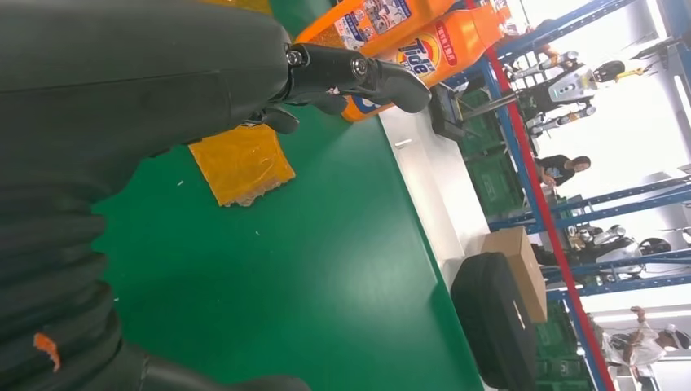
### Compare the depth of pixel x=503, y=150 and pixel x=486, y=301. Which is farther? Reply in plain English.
pixel x=503, y=150

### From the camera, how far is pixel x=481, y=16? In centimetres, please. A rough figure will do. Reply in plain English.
The depth is 47 cm.

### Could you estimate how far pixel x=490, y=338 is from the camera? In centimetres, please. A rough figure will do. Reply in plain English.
The depth is 73 cm.

